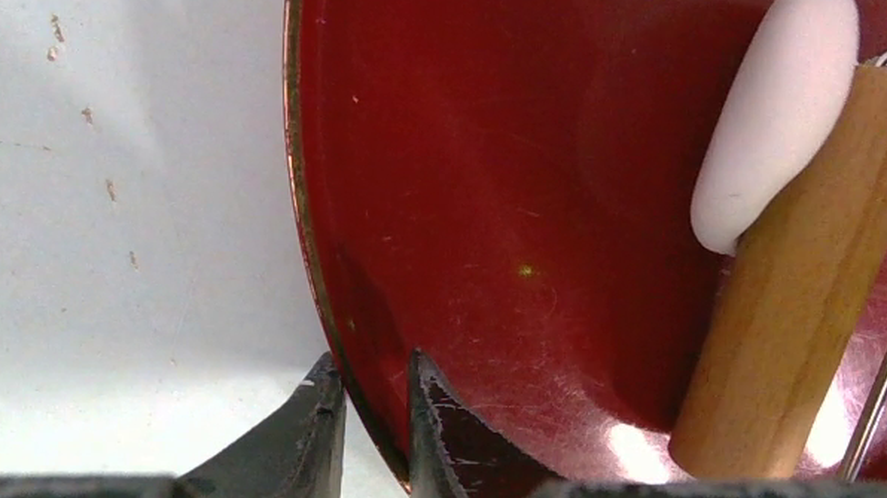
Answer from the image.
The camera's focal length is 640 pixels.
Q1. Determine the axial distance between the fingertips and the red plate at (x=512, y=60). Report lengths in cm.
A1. About 4.9cm

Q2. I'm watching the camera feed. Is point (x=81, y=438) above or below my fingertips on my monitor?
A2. Below

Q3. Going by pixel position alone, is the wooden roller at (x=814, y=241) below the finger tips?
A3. No

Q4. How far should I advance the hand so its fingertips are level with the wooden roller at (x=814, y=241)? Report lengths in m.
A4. About 0.021m

